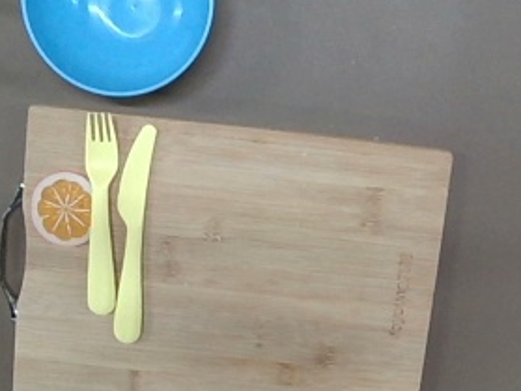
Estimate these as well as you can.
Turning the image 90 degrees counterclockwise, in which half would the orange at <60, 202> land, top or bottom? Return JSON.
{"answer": "bottom"}

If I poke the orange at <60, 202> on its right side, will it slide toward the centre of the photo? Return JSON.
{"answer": "no"}

